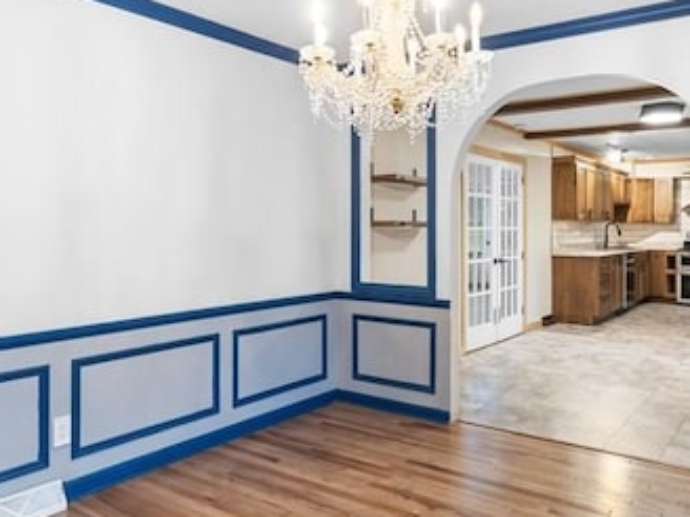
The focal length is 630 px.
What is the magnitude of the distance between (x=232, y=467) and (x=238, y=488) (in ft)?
0.96

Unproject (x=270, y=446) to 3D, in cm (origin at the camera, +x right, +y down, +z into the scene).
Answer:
(-43, 113, 388)

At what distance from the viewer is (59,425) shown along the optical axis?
125 inches

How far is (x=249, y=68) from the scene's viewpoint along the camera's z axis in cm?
405

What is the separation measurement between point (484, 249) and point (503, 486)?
151 inches

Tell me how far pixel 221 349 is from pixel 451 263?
5.19 feet

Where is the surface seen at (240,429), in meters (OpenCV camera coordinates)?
(-0.64, 1.07, 4.07)

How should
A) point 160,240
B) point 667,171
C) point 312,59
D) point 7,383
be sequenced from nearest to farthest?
1. point 312,59
2. point 7,383
3. point 160,240
4. point 667,171

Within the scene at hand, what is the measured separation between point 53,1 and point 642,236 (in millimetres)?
10026

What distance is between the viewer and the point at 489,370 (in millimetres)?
5672

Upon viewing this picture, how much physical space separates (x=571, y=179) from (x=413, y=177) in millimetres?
4269

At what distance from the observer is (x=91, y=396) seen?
3.32m

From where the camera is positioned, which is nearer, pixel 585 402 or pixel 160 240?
pixel 160 240

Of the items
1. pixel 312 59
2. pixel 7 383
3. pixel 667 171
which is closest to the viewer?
pixel 312 59

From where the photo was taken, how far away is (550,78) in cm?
373

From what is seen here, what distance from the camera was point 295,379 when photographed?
446cm

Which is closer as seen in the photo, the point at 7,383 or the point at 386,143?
the point at 7,383

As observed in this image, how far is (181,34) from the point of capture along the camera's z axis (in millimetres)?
3656

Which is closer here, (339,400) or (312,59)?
(312,59)

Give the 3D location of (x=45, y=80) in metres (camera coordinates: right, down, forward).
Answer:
(-1.40, -0.85, 3.08)

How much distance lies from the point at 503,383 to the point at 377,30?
3715 mm

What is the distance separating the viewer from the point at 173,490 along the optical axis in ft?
10.8

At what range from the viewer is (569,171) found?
8.00 meters
